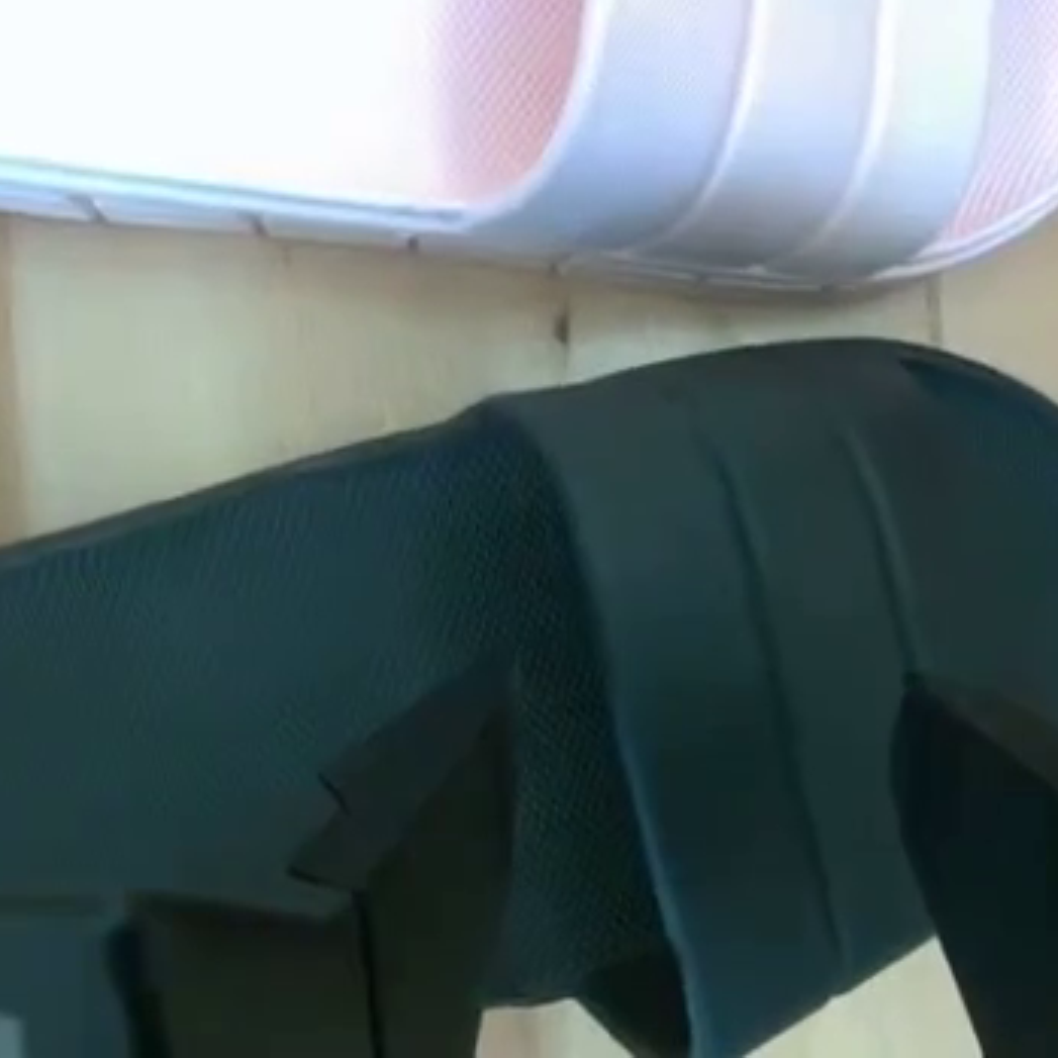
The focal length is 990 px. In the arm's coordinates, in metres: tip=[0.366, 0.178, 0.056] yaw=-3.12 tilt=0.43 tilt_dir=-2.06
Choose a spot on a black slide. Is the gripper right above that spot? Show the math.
Black slide: pixel (726, 532)
Going straight down, the gripper lands at: (671, 669)
Error right in the picture ≈ 0.009 m
Error up in the picture ≈ 0.017 m
Picture right, in the arm's axes = (cos(yaw), sin(yaw)) = (cos(-3.12), sin(-3.12)) = (-1.000, -0.022)
Picture up, in the arm's axes = (-sin(yaw), cos(yaw)) = (0.022, -1.000)
Move = error right × picture right + error up × picture up = 0.009 × (-1.000, -0.022) + 0.017 × (0.022, -1.000) = (-0.009, -0.017) m
Target = tip + move = (0.366, 0.178) + (-0.009, -0.017) = (0.357, 0.161) m
Distance to move = √((-0.009)² + (-0.017)²) = 0.019 m
Lined up (within 0.02 m)? 0.019 < 0.02, so yes
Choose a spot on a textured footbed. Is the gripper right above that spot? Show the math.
Textured footbed: pixel (40, 719)
Going straight down, the gripper lands at: (671, 669)
Error right in the picture ≈ -0.082 m
Error up in the picture ≈ -0.009 m
Picture right, in the arm's axes = (cos(yaw), sin(yaw)) = (cos(-3.12), sin(-3.12)) = (-1.000, -0.022)
Picture up, in the arm's axes = (-sin(yaw), cos(yaw)) = (0.022, -1.000)
Move = error right × picture right + error up × picture up = -0.082 × (-1.000, -0.022) + (-0.009) × (0.022, -1.000) = (0.082, 0.011) m
Target = tip + move = (0.366, 0.178) + (0.082, 0.011) = (0.448, 0.189) m
Distance to move = √(0.082² + 0.011²) = 0.083 m
Lined up (within 0.02 m)? 0.083 ≥ 0.02, so no
